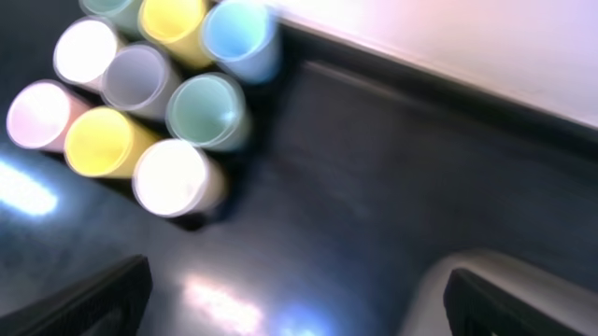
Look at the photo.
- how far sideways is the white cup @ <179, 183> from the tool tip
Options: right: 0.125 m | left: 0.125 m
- left: 0.125 m
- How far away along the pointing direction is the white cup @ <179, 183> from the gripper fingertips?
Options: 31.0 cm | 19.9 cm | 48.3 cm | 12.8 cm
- 19.9 cm
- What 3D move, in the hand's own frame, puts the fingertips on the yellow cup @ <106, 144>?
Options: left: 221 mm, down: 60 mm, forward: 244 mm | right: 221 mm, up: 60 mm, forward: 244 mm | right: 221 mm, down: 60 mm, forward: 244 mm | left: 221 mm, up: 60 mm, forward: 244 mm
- left: 221 mm, down: 60 mm, forward: 244 mm
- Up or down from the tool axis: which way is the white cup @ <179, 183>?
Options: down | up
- down
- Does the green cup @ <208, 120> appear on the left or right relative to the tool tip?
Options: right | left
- left
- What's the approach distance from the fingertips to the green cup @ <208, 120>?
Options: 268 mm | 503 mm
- 268 mm
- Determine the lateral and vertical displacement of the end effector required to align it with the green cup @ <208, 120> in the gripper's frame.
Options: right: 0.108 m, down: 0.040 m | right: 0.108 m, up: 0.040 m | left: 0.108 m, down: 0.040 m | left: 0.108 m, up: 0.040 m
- left: 0.108 m, down: 0.040 m
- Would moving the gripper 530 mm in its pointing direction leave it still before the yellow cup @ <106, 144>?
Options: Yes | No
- No
